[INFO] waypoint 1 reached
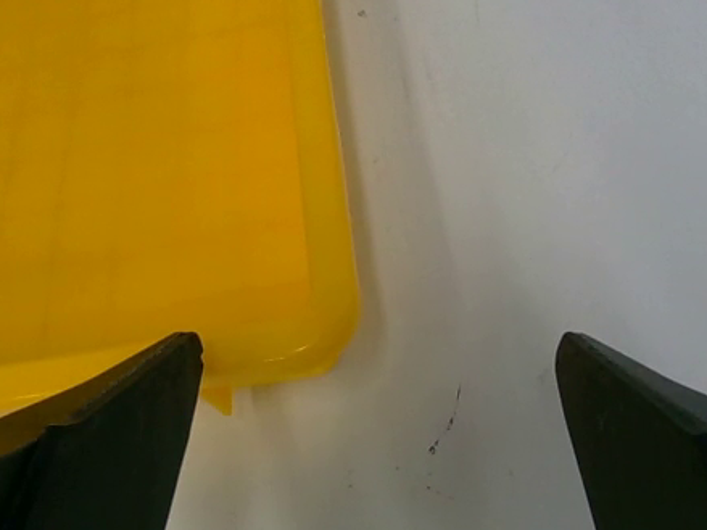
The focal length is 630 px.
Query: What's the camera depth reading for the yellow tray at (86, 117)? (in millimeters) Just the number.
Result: 282
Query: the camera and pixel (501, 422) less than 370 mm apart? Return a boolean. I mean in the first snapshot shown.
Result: True
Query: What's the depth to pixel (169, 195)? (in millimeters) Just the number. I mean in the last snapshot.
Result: 255
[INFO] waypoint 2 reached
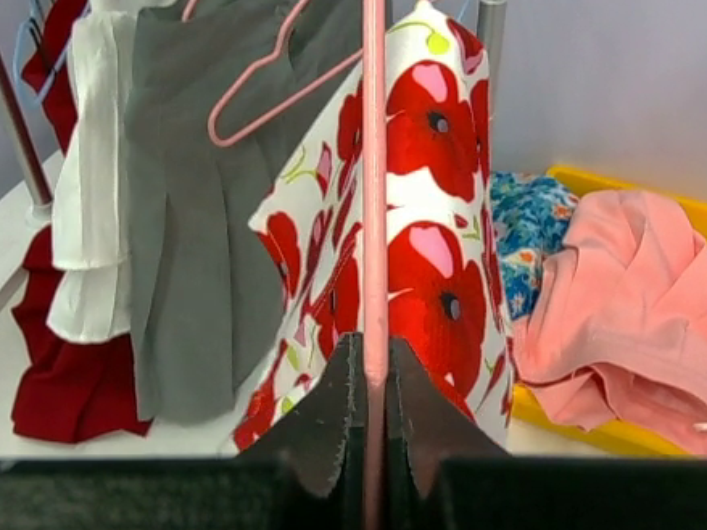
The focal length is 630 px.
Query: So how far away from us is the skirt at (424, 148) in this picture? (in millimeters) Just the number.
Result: 231
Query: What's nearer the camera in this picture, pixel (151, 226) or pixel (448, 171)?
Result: pixel (448, 171)
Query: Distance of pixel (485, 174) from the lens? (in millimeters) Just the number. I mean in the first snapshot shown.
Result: 241
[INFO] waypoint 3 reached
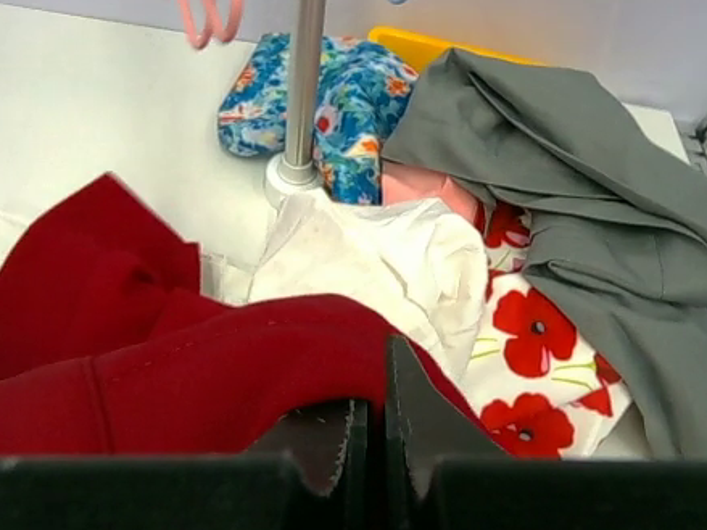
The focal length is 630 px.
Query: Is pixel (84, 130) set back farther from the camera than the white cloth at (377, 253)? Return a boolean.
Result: True
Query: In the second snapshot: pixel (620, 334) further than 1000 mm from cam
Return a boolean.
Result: False
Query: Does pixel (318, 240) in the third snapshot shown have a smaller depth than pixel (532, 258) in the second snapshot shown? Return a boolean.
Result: True
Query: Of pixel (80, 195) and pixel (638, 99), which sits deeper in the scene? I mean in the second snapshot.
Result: pixel (638, 99)
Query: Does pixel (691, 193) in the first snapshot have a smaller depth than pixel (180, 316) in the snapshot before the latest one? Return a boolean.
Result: True
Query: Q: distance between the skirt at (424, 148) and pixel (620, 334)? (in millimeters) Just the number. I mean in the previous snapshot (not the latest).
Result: 442
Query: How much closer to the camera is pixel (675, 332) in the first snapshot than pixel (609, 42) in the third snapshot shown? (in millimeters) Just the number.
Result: 505
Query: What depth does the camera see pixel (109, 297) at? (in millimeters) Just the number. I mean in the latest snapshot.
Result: 410
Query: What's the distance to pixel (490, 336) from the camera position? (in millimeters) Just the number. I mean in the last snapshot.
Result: 432
